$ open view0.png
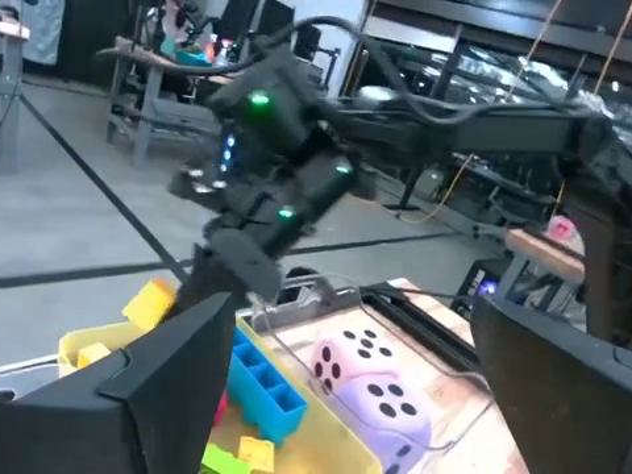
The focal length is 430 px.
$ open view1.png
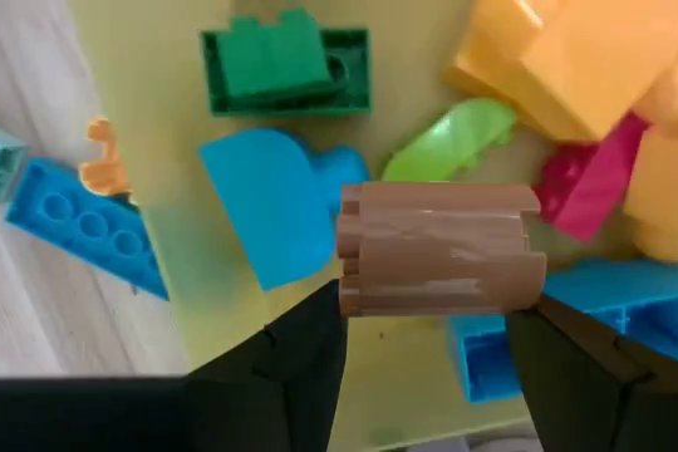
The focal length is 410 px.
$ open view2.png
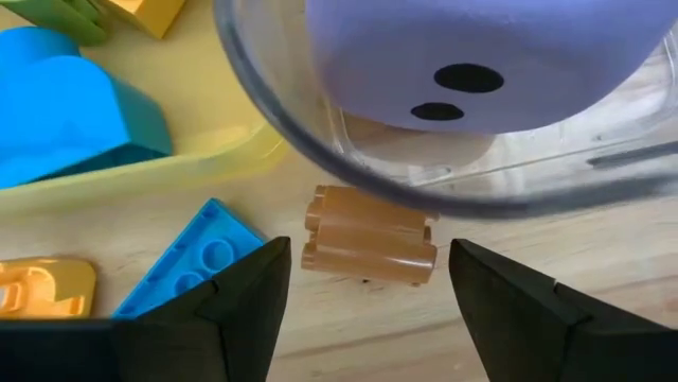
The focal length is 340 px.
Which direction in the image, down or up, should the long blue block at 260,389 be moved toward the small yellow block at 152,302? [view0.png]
up

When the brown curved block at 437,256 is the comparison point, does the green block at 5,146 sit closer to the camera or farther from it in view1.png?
farther

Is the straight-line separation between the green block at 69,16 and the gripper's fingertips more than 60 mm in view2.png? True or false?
True.

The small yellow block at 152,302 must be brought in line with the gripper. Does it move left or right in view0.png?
right

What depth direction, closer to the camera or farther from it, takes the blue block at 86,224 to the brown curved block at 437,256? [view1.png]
closer

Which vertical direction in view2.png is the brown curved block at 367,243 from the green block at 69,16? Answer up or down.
down

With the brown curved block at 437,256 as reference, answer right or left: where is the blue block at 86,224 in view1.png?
left

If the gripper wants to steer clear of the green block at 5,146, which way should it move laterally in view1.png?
right

